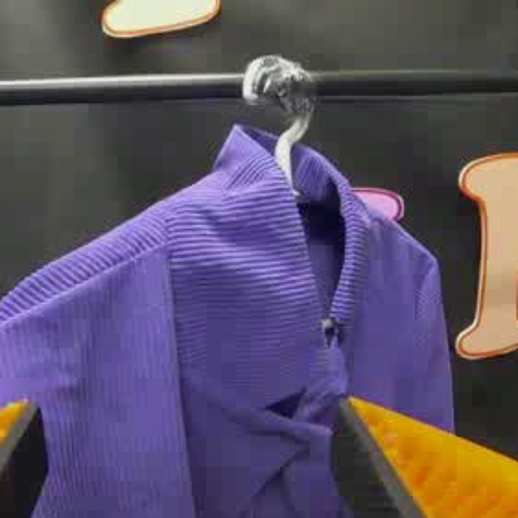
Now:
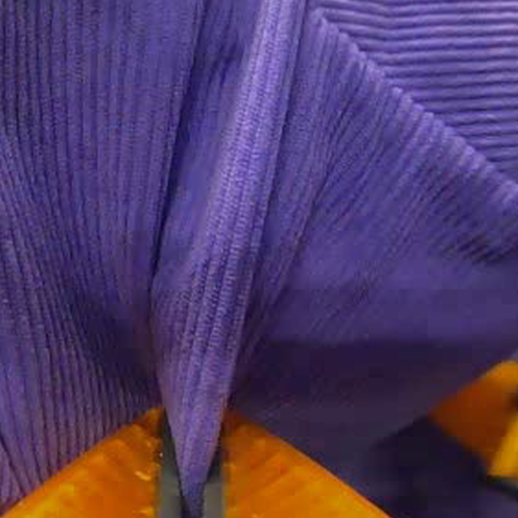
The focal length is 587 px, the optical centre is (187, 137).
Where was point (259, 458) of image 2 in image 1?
out of view
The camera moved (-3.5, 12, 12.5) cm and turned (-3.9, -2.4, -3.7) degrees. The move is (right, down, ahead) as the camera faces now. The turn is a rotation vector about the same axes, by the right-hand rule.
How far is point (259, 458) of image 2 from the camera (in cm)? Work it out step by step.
Same point in image 1: out of view, so can't triangulate
Estimated depth ≈ 10.8 cm
